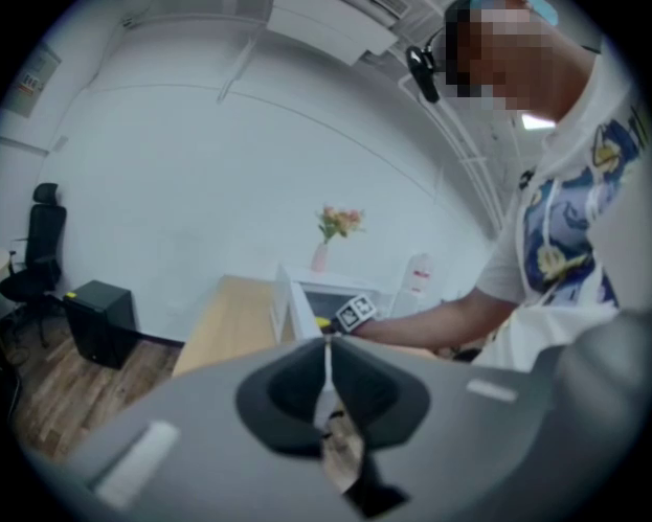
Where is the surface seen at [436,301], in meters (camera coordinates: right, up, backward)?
(1.981, -0.734, -2.444)

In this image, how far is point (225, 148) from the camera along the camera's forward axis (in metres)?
0.872

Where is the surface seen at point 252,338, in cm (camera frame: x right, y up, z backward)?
(-26.2, -27.9, -50.4)

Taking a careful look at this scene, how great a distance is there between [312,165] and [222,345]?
4.271 ft

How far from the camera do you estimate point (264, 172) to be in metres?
1.026

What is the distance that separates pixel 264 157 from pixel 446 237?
2.739 m

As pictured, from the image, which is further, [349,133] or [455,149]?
[455,149]

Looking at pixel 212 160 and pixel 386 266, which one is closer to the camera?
pixel 212 160

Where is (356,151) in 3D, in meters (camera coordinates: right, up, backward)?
(0.285, 1.033, -1.291)

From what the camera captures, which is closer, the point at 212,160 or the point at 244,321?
the point at 244,321

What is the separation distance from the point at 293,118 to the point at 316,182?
1.924ft

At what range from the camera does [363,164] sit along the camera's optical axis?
135.1 cm

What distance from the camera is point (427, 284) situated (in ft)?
5.716

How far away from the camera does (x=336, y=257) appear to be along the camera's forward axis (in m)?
1.408

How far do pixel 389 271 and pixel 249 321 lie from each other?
1.554 m

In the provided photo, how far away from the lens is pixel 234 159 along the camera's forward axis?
92.2cm

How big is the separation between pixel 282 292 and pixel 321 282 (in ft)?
0.502

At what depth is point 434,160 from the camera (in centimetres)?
181.8

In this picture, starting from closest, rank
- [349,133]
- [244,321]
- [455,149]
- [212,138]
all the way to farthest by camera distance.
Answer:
1. [244,321]
2. [212,138]
3. [349,133]
4. [455,149]

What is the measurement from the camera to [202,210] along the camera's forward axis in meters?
0.904

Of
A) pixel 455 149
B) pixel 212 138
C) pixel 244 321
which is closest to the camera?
pixel 244 321

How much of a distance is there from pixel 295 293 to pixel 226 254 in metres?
0.917

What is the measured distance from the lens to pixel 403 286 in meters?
1.879
